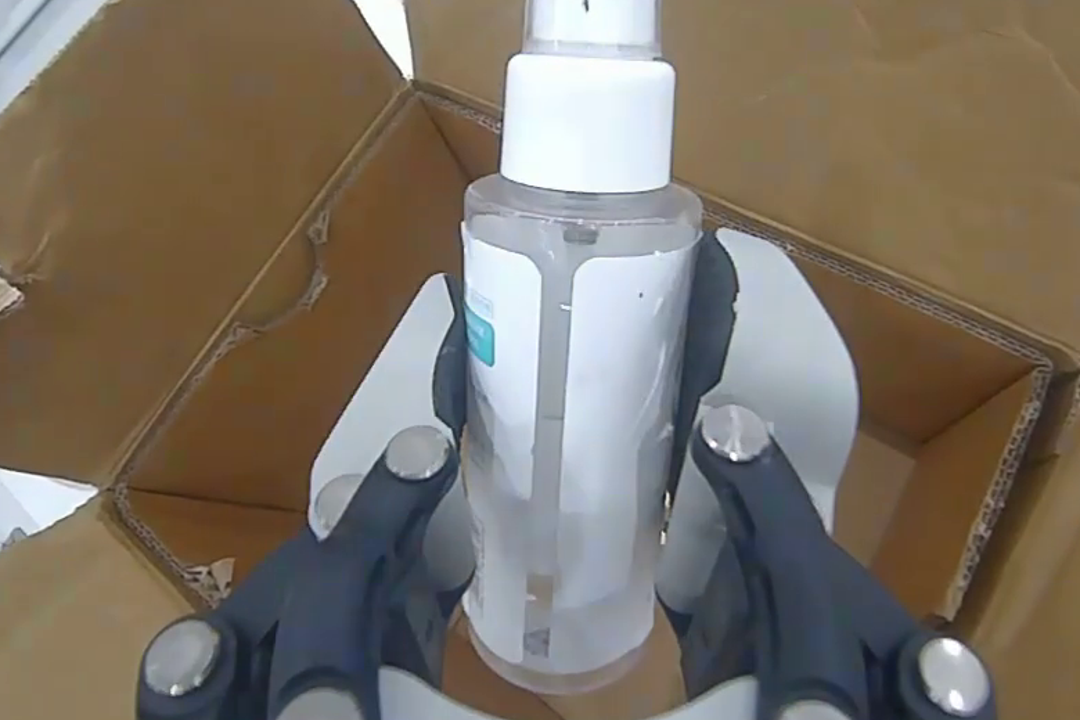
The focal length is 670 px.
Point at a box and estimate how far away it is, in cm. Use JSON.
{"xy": [992, 121], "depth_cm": 18.1}
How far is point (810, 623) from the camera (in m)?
0.067
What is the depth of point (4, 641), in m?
0.214
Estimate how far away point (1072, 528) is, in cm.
18.4
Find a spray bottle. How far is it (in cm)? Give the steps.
Pixel: (580, 238)
Edge pixels: (464, 251), (690, 279)
Size in pixels = √((690 - 464)² + (279 - 251)²) = 228 px
Actual size ≈ 3.6 cm
Depth = focal length × actual size / size in pixels = 670 × 3.6 / 228 = 10.6 cm
